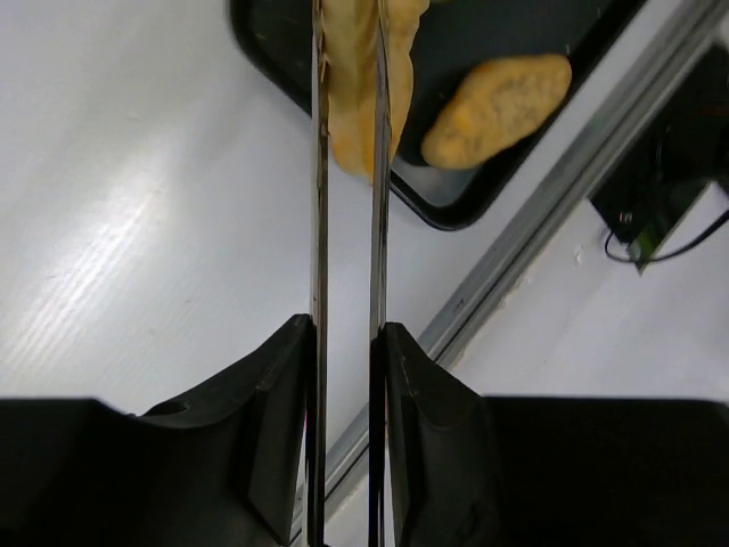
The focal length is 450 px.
closer to viewer the surface at [471, 140] vs the surface at [488, 324]	the surface at [471, 140]
dist the surface at [596, 24] to the surface at [471, 140]	6.7 inches
estimated depth of the surface at [616, 144]	16.5 inches
depth order the surface at [583, 214] vs the surface at [276, 227] - farther	the surface at [583, 214]
